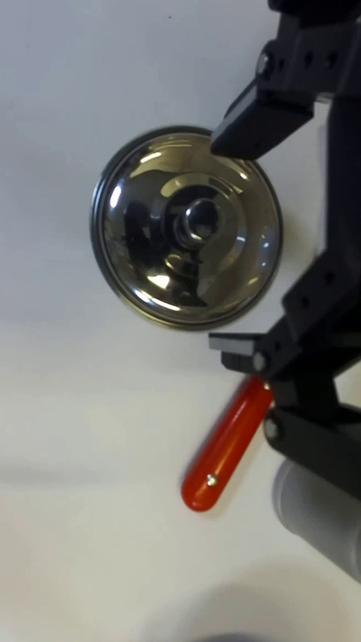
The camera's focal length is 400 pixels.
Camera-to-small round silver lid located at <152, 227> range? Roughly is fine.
Looks like 170 millimetres.
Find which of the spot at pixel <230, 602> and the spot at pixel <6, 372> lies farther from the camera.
The more distant is the spot at pixel <230, 602>.
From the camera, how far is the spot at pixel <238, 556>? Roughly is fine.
About 200 millimetres from the camera.
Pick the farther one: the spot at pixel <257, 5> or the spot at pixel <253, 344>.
The spot at pixel <257, 5> is deeper.
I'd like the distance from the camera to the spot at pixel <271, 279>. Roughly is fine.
The spot at pixel <271, 279> sits about 187 millimetres away.
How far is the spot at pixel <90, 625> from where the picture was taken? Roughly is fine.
About 181 millimetres.
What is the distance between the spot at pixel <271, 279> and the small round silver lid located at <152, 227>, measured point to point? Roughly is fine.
About 61 millimetres apart.
